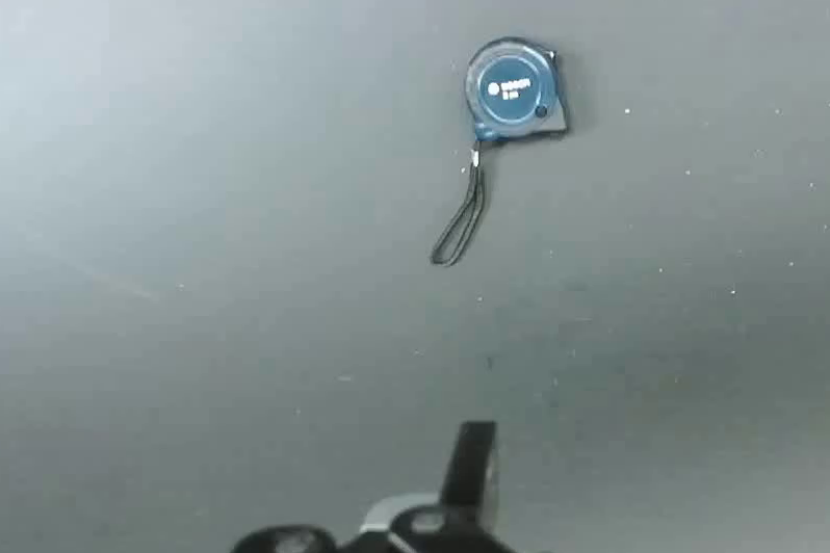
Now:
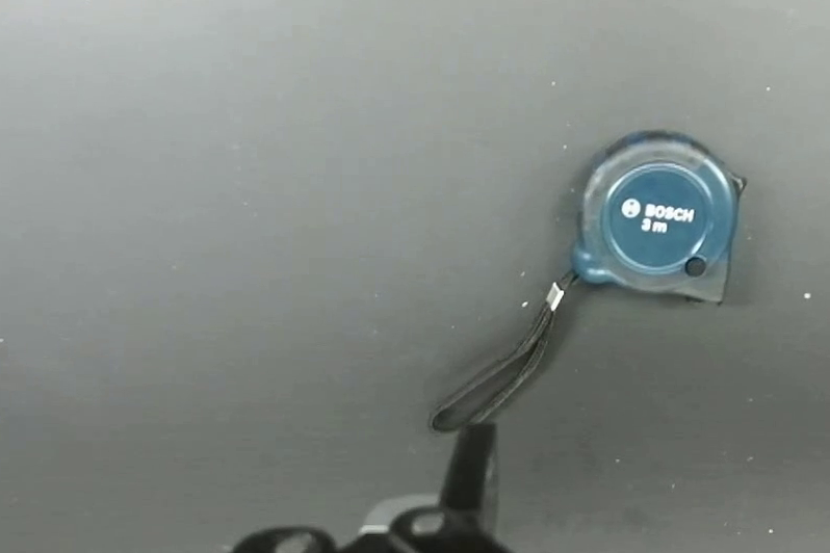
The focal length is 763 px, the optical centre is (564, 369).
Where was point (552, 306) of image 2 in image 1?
[475, 164]
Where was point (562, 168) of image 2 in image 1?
[455, 80]
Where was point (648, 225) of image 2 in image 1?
[506, 95]
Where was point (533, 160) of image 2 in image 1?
[437, 80]
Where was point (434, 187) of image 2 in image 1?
[387, 114]
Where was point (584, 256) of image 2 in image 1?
[480, 126]
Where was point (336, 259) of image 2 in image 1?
[346, 175]
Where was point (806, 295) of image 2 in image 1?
[626, 110]
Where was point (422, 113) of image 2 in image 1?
[367, 73]
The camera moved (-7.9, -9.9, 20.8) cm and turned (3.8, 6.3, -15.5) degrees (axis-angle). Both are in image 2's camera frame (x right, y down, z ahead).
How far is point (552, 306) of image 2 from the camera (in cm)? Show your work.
Match in image 1: (475, 164)
Lens distortion: small
Without the rotation = (475, 164) rotated by (-3.8, -6.3, 15.5) degrees = (443, 187)
Parallax in y = 187 − 306 = -119 px
Pixels from centre = 187 − 369 = -182 px
Depth = (focal length × move down − pixels from centre × move ahead) ÷ parallax = (763 × (-9.9) − (-182) × 20.8) ÷ (-119) = (-7553.7 − (-3785.6)) ÷ (-119) = -3768.1 ÷ (-119) = 31.7 cm
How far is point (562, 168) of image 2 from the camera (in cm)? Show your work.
Match in image 1: (455, 80)
Lens distortion: small
Without the rotation = (455, 80) rotated by (-3.8, -6.3, 15.5) degrees = (447, 102)
Parallax in x = 447 − 562 = -115 px
Pixels from centre = 447 − 564 = -117 px
Depth = (focal length × move right − pixels from centre × move ahead) ÷ parallax = (763 × (-7.9) − (-117) × 20.8) ÷ (-115) = (-6027.7 − (-2433.6)) ÷ (-115) = -3594.1 ÷ (-115) = 31.3 cm
